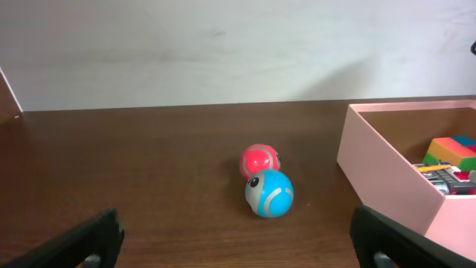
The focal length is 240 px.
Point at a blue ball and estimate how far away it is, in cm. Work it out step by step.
Location: (270, 190)
Endpoints: (245, 193), (293, 193)
Apparent size = 293 - 245 = 48 px
Physical size: about 5.6 cm
Depth = focal length * physical size / apparent size = 240 * 5.6 / 48 = 28.0 cm
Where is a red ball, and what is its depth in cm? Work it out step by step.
Location: (260, 159)
Endpoints: (240, 165), (277, 153)
Apparent size = sqrt((277 - 240)^2 + (165 - 153)^2) = 39 px
Physical size: about 5.4 cm
Depth = focal length * physical size / apparent size = 240 * 5.4 / 39 = 33.2 cm
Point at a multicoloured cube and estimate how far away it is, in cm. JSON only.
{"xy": [454, 150], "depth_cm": 33.3}
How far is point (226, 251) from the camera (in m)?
0.267
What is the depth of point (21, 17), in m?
0.520
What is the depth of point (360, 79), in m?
0.606
